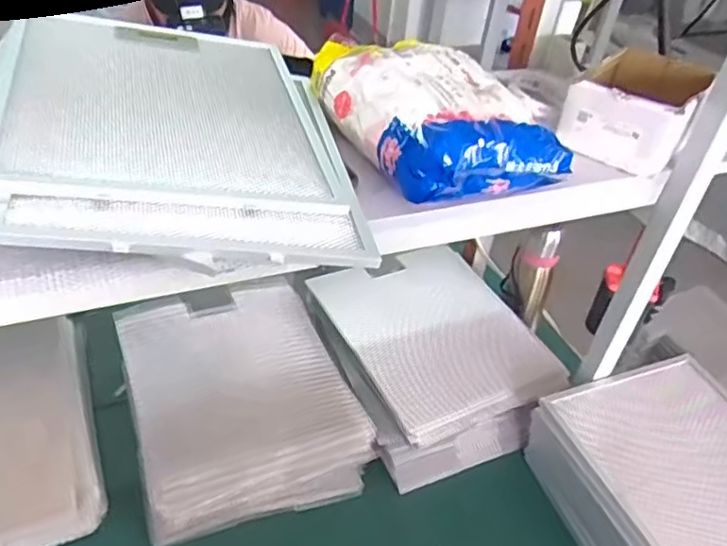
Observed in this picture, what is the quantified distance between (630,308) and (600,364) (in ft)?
0.325

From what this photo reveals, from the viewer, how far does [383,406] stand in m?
0.935

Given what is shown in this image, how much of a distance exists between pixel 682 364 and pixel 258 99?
0.731 m

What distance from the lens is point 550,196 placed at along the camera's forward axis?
88.0cm

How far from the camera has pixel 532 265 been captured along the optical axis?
1.021 metres

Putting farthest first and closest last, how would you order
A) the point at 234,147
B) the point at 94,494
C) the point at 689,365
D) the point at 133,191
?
the point at 689,365
the point at 94,494
the point at 234,147
the point at 133,191

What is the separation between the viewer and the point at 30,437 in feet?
2.596

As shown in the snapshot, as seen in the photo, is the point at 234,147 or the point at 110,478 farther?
the point at 110,478

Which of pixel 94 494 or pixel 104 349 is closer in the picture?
pixel 94 494

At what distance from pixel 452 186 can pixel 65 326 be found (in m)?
0.633

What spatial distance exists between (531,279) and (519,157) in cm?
47.1

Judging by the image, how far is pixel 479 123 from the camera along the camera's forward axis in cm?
58.4

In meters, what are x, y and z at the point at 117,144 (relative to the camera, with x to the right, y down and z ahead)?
(-0.199, -0.104, 0.516)

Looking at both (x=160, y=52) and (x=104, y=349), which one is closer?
(x=160, y=52)

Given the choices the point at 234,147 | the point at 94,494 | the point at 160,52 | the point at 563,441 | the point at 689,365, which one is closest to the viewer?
the point at 234,147

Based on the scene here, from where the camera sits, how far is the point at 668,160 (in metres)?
0.733

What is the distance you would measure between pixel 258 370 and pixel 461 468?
0.320m

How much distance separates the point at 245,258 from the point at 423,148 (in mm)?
184

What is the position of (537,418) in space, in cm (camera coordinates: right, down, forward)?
(23.7, 19.8, 86.7)

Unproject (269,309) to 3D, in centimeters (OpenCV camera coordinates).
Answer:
(-14.7, 5.7, 100.0)

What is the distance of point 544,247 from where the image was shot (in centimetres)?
100.5

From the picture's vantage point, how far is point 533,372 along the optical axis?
95.0cm

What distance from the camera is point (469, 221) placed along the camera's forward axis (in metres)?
0.968
